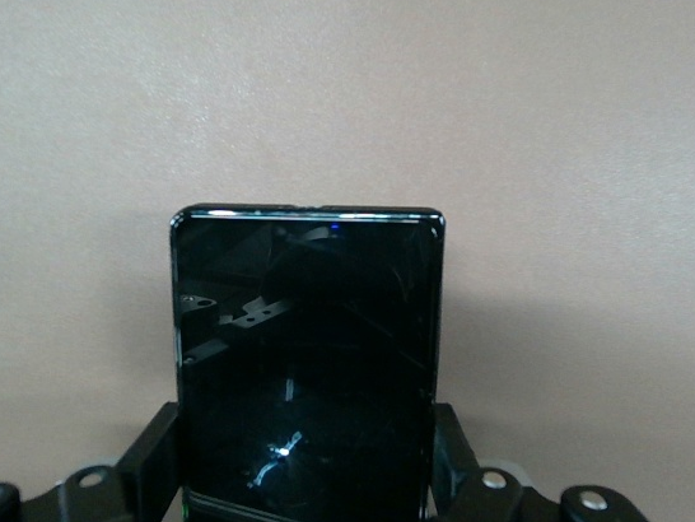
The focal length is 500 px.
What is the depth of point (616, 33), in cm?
18.0
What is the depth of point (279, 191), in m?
0.172
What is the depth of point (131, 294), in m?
0.169
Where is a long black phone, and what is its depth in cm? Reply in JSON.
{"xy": [307, 306], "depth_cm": 12.8}
